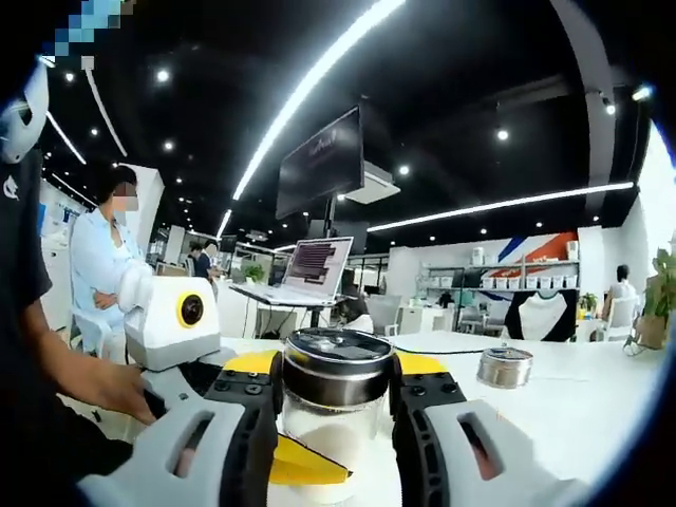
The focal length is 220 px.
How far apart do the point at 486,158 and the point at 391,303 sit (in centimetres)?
254.8

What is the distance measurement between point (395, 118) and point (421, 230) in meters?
3.671

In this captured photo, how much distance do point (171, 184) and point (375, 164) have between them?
16.627 ft

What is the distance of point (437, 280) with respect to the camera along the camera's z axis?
526.3cm

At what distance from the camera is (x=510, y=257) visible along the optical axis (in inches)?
157.01

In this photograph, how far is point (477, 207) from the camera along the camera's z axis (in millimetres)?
3238

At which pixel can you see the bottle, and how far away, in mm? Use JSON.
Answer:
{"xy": [336, 407], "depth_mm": 79}

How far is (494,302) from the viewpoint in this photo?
3.668 m

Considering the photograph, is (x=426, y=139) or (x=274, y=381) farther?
(x=426, y=139)

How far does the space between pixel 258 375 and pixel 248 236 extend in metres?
6.677

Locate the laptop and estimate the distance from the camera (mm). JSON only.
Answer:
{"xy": [314, 270], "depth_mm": 867}

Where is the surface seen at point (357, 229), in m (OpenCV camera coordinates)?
(0.211, -0.220, 2.123)

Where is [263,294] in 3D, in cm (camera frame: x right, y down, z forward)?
(-23.1, 13.3, 68.4)

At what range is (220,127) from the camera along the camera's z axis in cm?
274.8

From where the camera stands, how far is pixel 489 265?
13.919ft

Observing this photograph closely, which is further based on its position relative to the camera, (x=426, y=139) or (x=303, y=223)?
(x=303, y=223)

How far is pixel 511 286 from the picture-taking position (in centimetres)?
361.9

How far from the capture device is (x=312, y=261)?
903 millimetres
